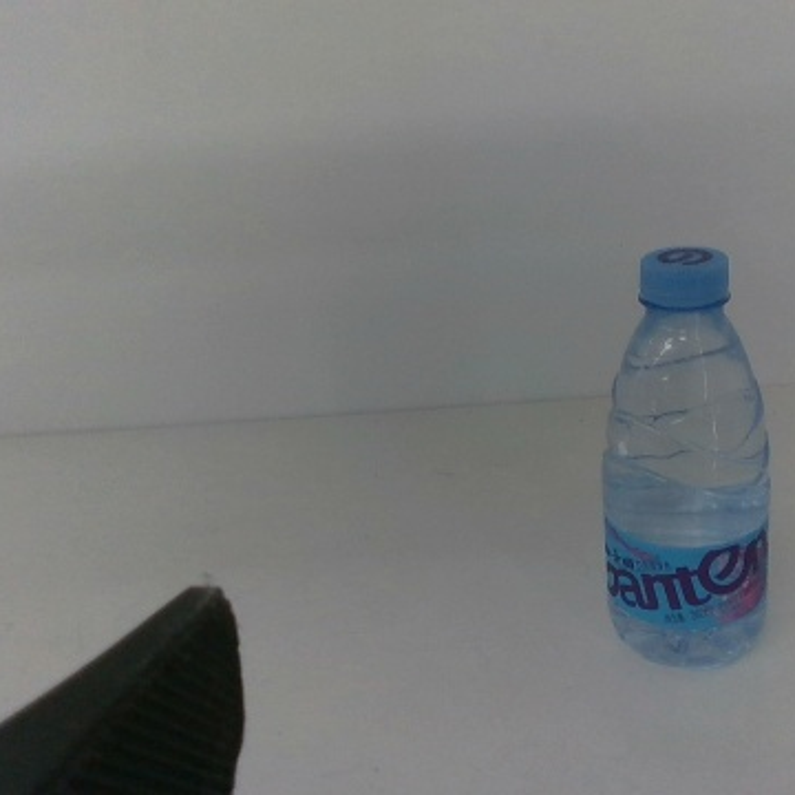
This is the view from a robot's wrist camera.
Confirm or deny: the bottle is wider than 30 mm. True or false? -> true
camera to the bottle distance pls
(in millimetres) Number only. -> 368
